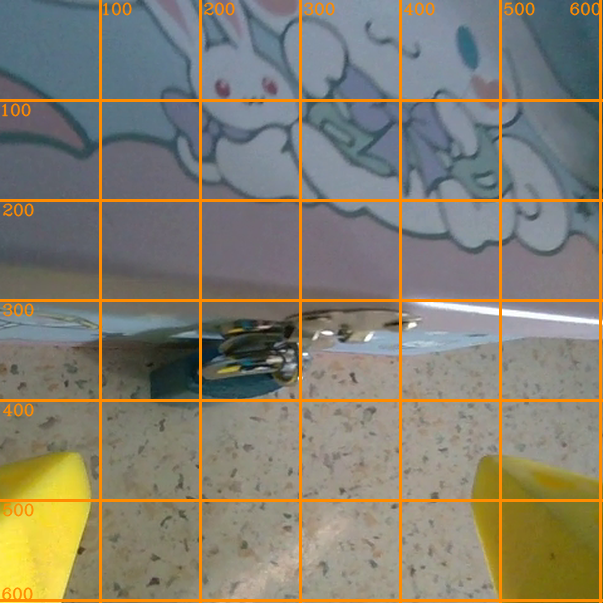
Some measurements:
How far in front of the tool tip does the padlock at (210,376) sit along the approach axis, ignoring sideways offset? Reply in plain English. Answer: About 0.3 inches, forward only.
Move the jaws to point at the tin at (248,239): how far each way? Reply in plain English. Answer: 0.1 inches left and 2.2 inches up.
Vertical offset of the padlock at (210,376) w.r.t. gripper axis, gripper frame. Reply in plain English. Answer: It's 0.7 inches up.
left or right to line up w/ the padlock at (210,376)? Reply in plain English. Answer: Easy: left.
